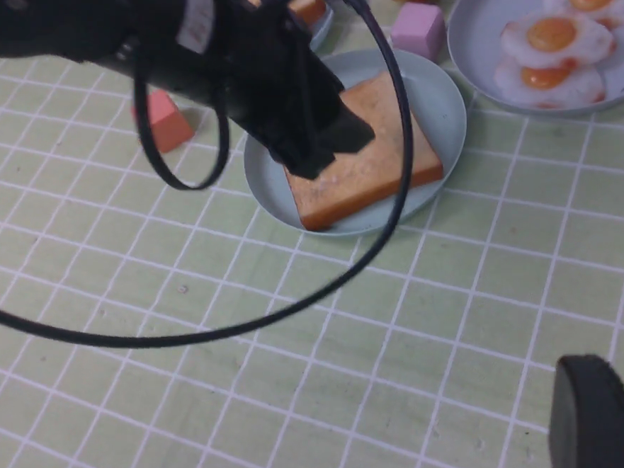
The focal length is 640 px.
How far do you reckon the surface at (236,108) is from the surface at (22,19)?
12.0 centimeters.
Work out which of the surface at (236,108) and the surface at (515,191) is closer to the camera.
The surface at (236,108).
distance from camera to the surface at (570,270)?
42.5 centimeters.
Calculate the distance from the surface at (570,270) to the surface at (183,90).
27.5 centimeters.
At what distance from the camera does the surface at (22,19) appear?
26.3 centimeters.
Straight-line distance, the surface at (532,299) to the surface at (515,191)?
8.9 centimeters.
